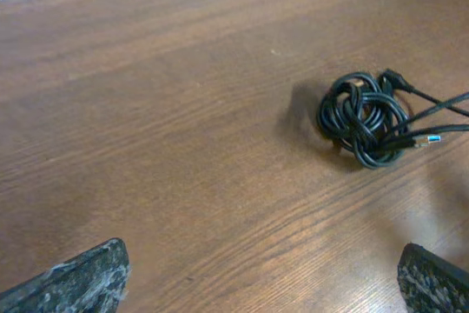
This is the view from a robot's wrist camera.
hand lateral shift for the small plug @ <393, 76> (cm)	right 16
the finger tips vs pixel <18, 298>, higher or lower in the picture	higher
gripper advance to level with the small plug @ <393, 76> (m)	0.30
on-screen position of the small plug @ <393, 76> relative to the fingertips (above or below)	above
